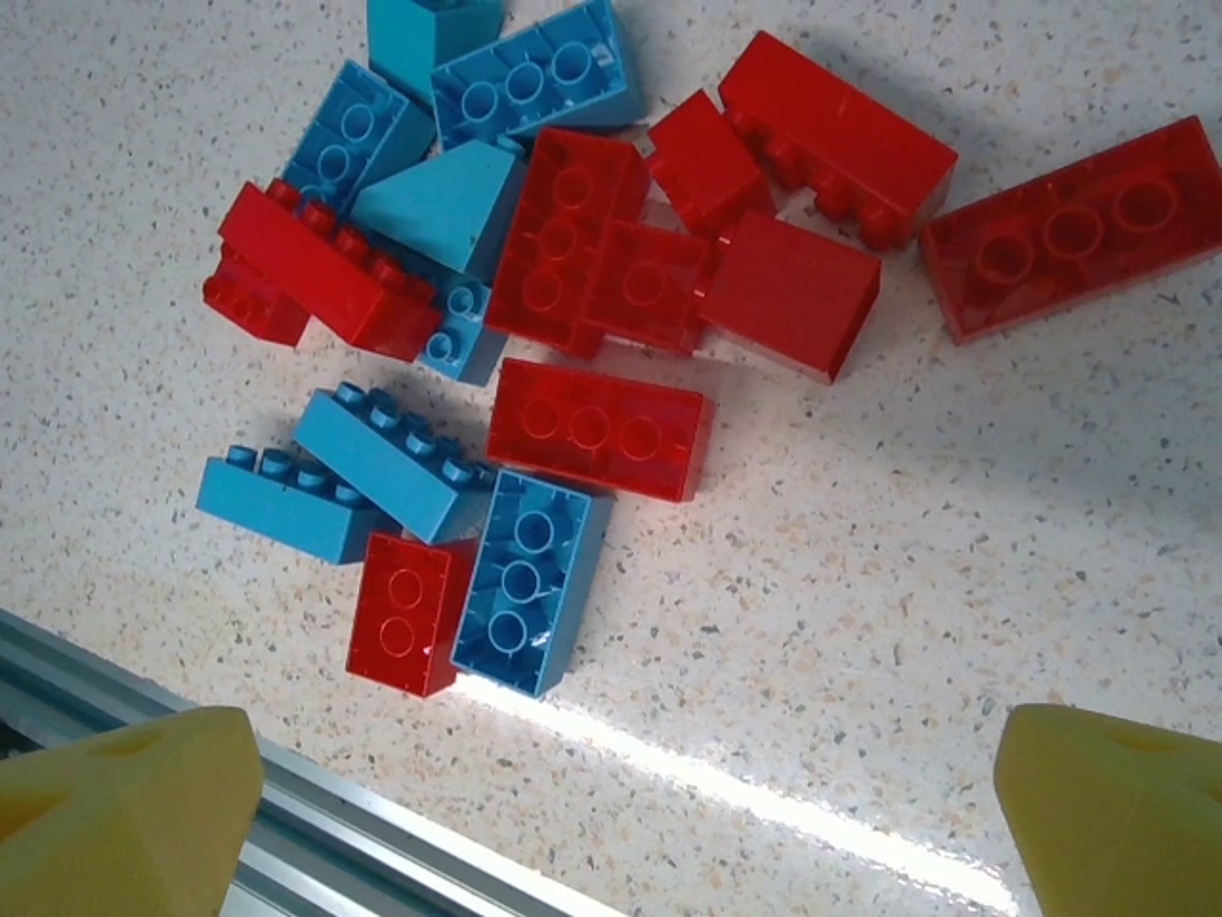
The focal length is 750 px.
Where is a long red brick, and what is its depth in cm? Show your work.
Location: (1070, 226)
Edge pixels: (1053, 170), (1101, 292)
Size in the image = sqrt((1101 - 1053)**2 + (292 - 170)**2) = 131 px
Physical size ~ 3.3 cm
Distance from the camera = focal length * physical size / size in the image = 750 * 3.3 / 131 = 18.9 cm
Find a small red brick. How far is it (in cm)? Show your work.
Location: (413, 612)
Edge pixels: (398, 689), (421, 544)
Size in the image = sqrt((421 - 398)**2 + (689 - 544)**2) = 147 px
Physical size ~ 4.8 cm
Distance from the camera = focal length * physical size / size in the image = 750 * 4.8 / 147 = 24.5 cm
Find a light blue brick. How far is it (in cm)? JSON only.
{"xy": [524, 581], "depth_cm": 23.3}
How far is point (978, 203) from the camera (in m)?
0.188
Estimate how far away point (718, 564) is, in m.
0.231
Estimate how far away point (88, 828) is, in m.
0.065
